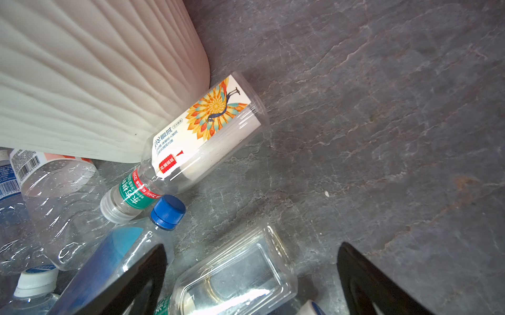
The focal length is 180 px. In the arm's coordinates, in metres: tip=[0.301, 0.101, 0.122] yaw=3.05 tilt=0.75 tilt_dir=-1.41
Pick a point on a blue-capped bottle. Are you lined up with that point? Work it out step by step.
Blue-capped bottle: pixel (166, 211)
Spot straight below the gripper: (263, 234)
Offset right in the image: about -0.100 m
Offset up in the image: about 0.017 m
Image right, in the arm's axes = (cos(yaw), sin(yaw)) = (cos(3.05), sin(3.05)) = (-0.996, 0.091)
Image up, in the arm's axes = (-sin(yaw), cos(yaw)) = (-0.091, -0.996)
Move = offset right * image right + offset up * image up = -0.100 * (-0.996, 0.091) + 0.017 * (-0.091, -0.996) = (0.098, -0.026) m
Goal = tip + move = (0.301, 0.101) + (0.098, -0.026) = (0.399, 0.075) m
Distance to move = sqrt(0.098^2 + (-0.026)^2) = 0.101 m
Lined up (within 0.02 m)? 0.101 >= 0.02, so no
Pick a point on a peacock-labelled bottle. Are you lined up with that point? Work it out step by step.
Peacock-labelled bottle: pixel (208, 130)
Spot straight below the gripper: (263, 234)
Offset right in the image: about -0.049 m
Offset up in the image: about 0.087 m
Image right, in the arm's axes = (cos(yaw), sin(yaw)) = (cos(3.05), sin(3.05)) = (-0.996, 0.091)
Image up, in the arm's axes = (-sin(yaw), cos(yaw)) = (-0.091, -0.996)
Move = offset right * image right + offset up * image up = -0.049 * (-0.996, 0.091) + 0.087 * (-0.091, -0.996) = (0.041, -0.091) m
Goal = tip + move = (0.301, 0.101) + (0.041, -0.091) = (0.342, 0.010) m
Distance to move = sqrt(0.041^2 + (-0.091)^2) = 0.100 m
Lined up (within 0.02 m)? 0.100 >= 0.02, so no
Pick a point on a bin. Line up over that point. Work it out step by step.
Bin: pixel (81, 81)
Spot straight below the gripper: (263, 234)
Offset right in the image: about -0.106 m
Offset up in the image: about 0.099 m
Image right, in the arm's axes = (cos(yaw), sin(yaw)) = (cos(3.05), sin(3.05)) = (-0.996, 0.091)
Image up, in the arm's axes = (-sin(yaw), cos(yaw)) = (-0.091, -0.996)
Move = offset right * image right + offset up * image up = -0.106 * (-0.996, 0.091) + 0.099 * (-0.091, -0.996) = (0.097, -0.108) m
Goal = tip + move = (0.301, 0.101) + (0.097, -0.108) = (0.398, -0.007) m
Distance to move = sqrt(0.097^2 + (-0.108)^2) = 0.145 m
Already lined up (within 0.02 m)? 0.145 >= 0.02, so no
